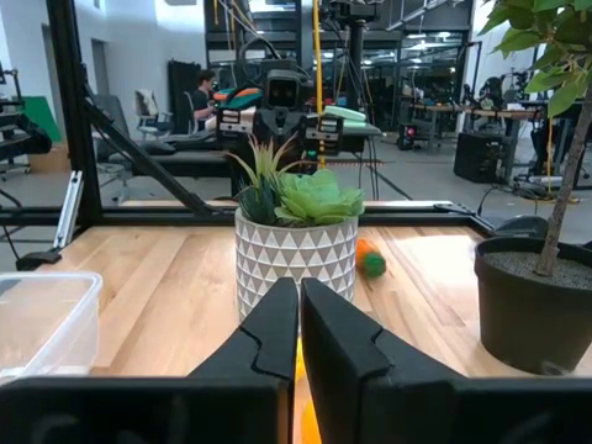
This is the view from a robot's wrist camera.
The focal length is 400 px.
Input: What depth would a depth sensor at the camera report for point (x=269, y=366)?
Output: 6.0 cm.
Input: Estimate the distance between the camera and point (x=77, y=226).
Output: 73.4 cm.
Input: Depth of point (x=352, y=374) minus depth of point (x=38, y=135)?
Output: -70.9 cm.
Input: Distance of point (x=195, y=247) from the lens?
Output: 65.0 cm.
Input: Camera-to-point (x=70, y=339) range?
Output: 28.6 cm.
